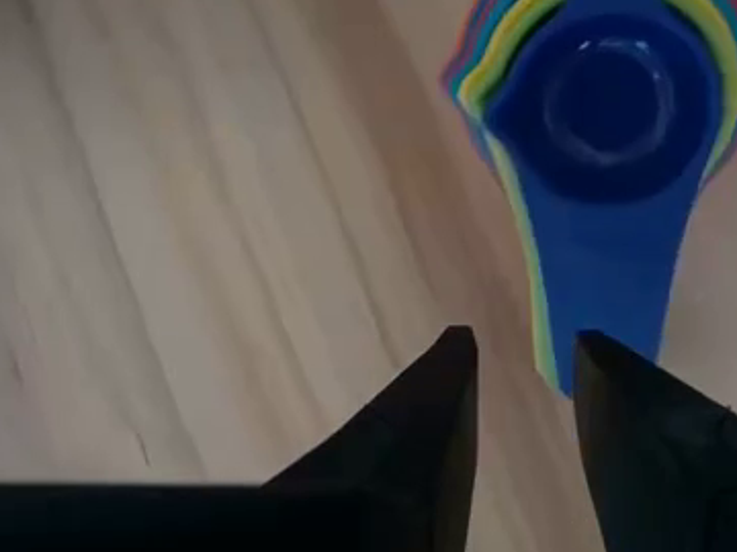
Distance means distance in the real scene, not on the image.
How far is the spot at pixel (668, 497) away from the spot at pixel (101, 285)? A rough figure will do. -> That's roughly 11 in.
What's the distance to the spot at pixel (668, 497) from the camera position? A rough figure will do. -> It's 3 in away.
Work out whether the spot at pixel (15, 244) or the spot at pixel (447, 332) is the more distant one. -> It's the spot at pixel (15, 244).
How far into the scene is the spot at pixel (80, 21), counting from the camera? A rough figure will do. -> Depth: 12 in.
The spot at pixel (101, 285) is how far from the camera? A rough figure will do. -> Somewhere near 12 in.
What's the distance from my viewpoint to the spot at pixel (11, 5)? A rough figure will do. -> I'd say 12 in.
